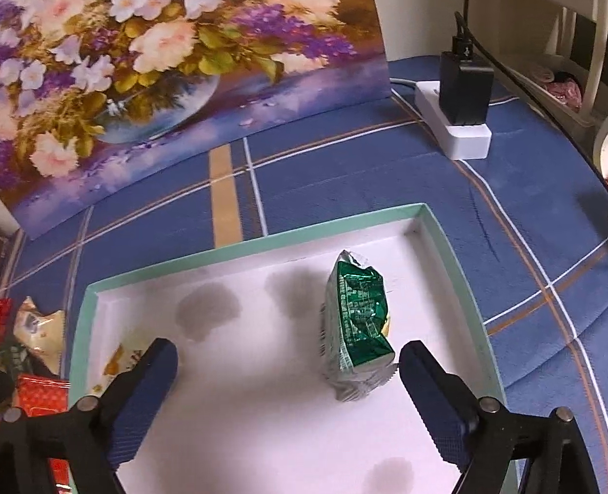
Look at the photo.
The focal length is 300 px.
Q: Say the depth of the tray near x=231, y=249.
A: 8.5 inches
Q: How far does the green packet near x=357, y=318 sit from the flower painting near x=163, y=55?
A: 12.8 inches
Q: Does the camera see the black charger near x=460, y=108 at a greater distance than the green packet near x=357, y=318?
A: Yes
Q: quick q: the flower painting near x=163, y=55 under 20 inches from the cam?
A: Yes
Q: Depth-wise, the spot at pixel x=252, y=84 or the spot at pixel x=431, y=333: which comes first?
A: The spot at pixel x=431, y=333
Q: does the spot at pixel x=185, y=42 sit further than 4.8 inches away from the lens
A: Yes
